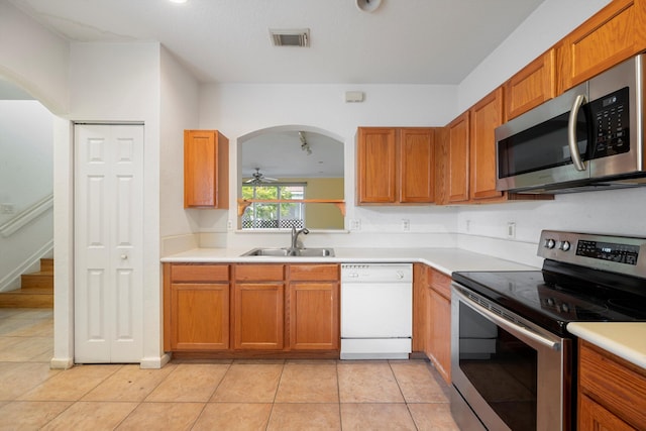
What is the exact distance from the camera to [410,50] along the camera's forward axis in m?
2.36

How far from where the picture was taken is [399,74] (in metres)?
2.76

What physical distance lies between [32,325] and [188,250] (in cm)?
206

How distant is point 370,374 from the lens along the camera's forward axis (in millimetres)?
2172

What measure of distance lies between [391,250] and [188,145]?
218 cm

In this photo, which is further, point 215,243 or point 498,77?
point 215,243

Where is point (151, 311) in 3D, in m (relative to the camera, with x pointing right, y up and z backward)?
(-1.38, -0.78, -2.27)

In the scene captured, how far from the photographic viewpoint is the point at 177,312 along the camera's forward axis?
2.32 meters

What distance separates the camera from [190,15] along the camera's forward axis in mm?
1966

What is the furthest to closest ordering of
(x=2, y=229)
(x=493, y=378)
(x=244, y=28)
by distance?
(x=2, y=229)
(x=244, y=28)
(x=493, y=378)

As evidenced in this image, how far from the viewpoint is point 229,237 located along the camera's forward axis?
2975 mm

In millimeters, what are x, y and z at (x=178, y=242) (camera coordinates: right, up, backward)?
(-1306, -246, -2529)

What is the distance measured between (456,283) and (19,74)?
3177mm

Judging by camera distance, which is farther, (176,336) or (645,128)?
(176,336)

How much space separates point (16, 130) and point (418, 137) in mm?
5327

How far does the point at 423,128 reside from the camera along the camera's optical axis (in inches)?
103

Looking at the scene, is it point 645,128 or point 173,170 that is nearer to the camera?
point 645,128

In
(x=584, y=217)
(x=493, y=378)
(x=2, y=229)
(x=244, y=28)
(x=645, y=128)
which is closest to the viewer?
(x=645, y=128)

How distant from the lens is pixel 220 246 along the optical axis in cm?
297

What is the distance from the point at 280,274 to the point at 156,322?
3.48 feet

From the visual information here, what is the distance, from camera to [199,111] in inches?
116

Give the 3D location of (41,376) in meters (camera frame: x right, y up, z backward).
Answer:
(-2.12, -1.22, -2.11)

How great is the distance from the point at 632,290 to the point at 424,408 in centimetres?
130
